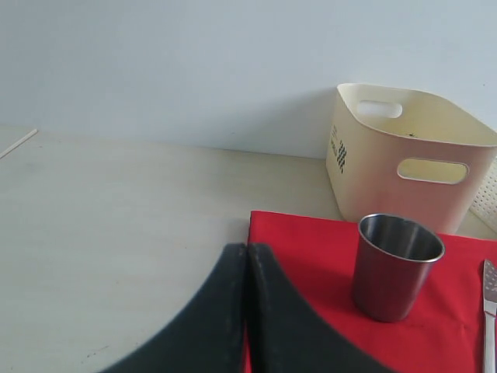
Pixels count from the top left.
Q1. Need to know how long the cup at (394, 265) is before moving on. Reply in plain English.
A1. At full length, the cup at (394, 265) measures close to 99 mm.

